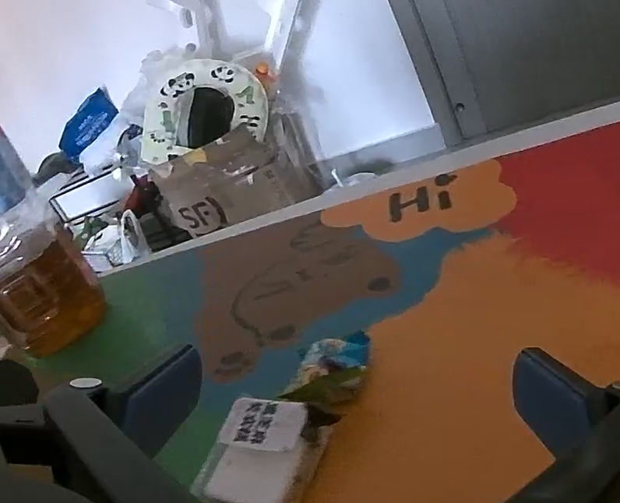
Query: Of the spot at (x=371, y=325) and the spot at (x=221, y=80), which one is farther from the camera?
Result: the spot at (x=221, y=80)
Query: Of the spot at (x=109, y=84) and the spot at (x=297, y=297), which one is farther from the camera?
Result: the spot at (x=109, y=84)
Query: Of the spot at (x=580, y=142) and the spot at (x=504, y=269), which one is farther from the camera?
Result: the spot at (x=580, y=142)
